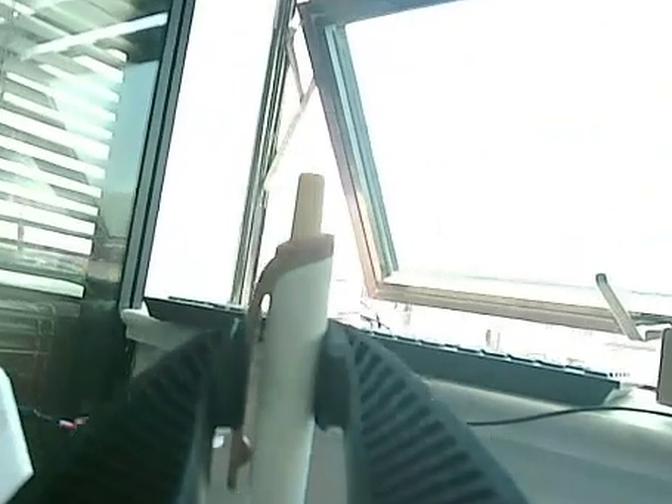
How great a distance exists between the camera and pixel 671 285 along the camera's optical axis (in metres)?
0.97

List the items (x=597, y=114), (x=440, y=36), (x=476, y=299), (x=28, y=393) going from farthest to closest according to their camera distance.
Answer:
(x=476, y=299), (x=440, y=36), (x=597, y=114), (x=28, y=393)

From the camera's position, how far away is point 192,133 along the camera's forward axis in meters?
0.99

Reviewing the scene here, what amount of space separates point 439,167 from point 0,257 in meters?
0.70

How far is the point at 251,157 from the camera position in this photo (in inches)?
43.05

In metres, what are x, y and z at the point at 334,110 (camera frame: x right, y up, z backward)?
(-0.003, 0.259, -1.203)

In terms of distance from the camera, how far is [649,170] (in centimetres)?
94.0

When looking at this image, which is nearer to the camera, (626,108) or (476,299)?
(626,108)

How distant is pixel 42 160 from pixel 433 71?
62.4 centimetres

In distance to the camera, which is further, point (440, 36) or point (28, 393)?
point (440, 36)

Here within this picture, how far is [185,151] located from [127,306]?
0.794 ft

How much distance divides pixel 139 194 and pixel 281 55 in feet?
1.21

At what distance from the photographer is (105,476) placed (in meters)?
0.09

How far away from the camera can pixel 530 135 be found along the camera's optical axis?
40.56 inches

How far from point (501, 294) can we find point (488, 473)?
1081 mm

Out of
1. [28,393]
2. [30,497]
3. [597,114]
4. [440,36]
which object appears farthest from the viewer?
[440,36]

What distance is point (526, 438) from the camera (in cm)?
47.6

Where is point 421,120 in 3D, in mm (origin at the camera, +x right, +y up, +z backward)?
(148, 227, -1143)

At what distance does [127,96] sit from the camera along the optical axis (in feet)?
3.08

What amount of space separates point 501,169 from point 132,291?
0.60 metres

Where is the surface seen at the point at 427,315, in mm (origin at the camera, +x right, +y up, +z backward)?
(169, -116, -1240)

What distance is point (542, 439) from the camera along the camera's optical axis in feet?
1.54

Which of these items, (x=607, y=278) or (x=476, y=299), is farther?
(x=476, y=299)
